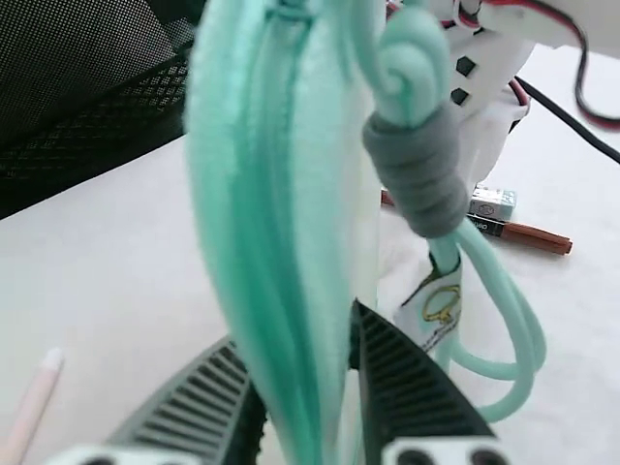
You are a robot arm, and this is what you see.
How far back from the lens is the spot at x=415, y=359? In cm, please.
10.6 cm
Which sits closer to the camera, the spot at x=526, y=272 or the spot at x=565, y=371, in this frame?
the spot at x=565, y=371
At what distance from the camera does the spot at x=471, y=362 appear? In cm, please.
23.9 cm
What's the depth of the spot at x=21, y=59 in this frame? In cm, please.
56.5 cm
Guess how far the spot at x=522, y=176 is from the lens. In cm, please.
33.1 cm
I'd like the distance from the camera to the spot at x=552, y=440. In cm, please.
20.9 cm
